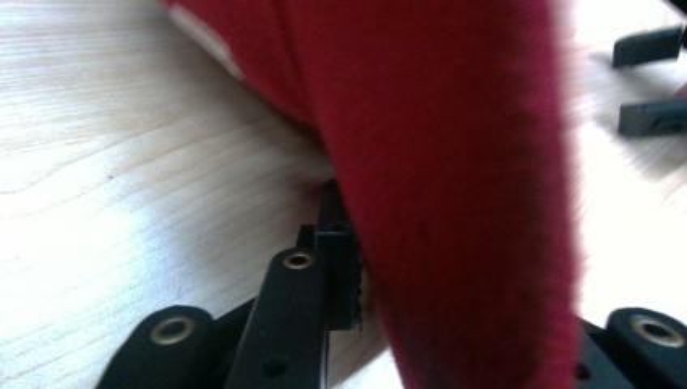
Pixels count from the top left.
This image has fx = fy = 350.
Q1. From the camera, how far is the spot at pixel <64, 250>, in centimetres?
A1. 11.4 centimetres

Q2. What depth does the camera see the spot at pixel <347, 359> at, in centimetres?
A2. 12.2 centimetres

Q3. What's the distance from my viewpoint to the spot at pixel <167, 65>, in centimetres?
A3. 16.4 centimetres

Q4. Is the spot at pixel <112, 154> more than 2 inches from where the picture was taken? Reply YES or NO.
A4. YES

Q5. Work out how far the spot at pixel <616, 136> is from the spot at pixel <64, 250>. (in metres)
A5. 0.308 metres

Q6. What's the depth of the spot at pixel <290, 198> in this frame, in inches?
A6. 5.8 inches

